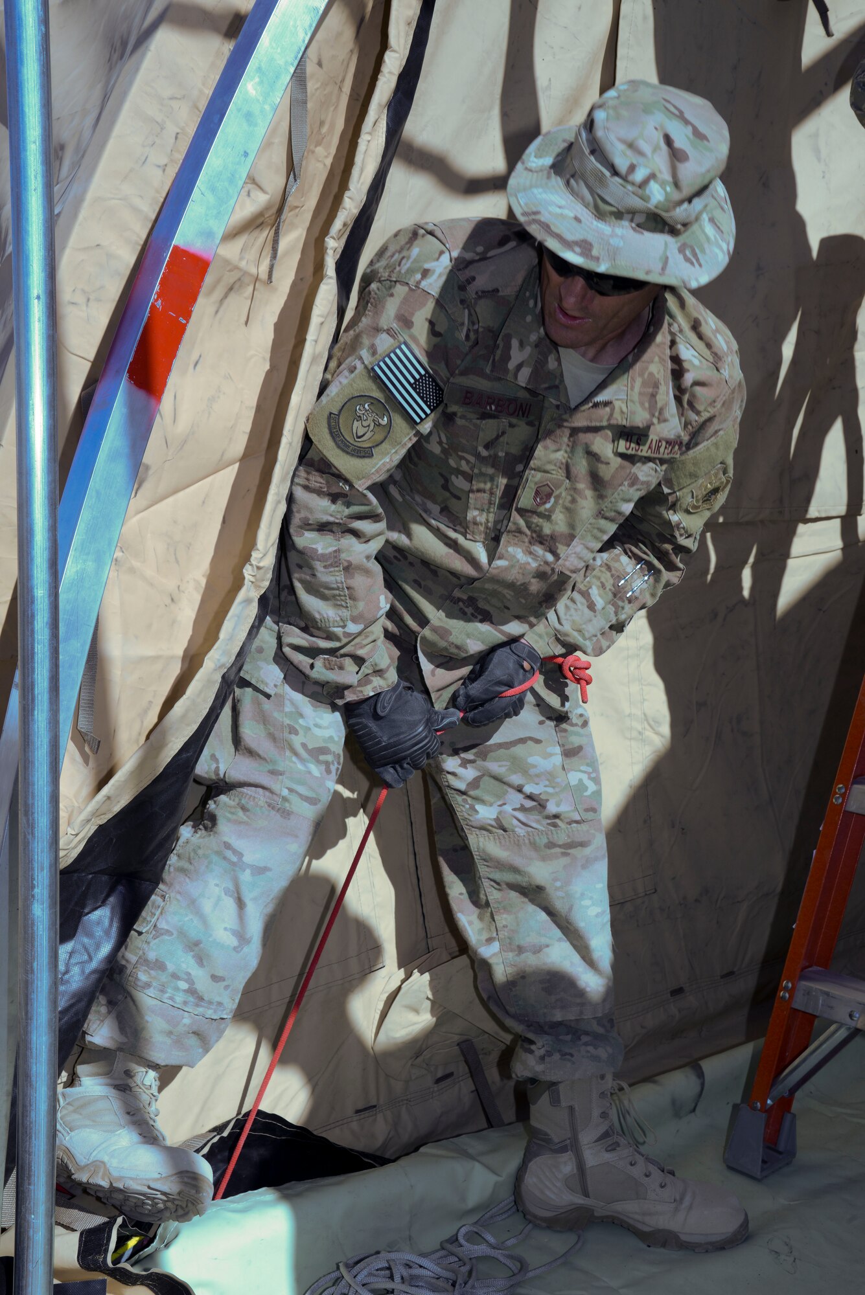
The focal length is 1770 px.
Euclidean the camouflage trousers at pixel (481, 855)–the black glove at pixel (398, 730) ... 0.31 m.
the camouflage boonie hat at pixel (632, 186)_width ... 0.28 m.
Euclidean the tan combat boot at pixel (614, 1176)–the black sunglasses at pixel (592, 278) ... 1.45 m.
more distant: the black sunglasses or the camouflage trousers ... The camouflage trousers.
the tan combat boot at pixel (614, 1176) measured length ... 0.38 m.
